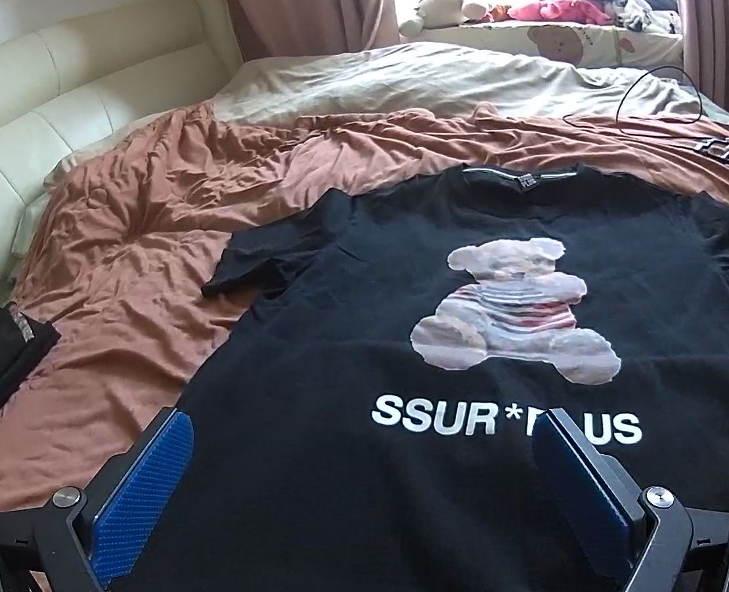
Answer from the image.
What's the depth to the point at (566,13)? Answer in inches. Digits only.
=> 47.5
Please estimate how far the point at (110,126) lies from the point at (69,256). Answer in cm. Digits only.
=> 51.9
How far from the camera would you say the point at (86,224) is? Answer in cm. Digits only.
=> 69.2
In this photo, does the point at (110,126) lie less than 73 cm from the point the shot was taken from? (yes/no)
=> No
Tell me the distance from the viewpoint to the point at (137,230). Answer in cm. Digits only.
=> 74.0
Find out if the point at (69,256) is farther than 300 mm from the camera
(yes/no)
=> Yes
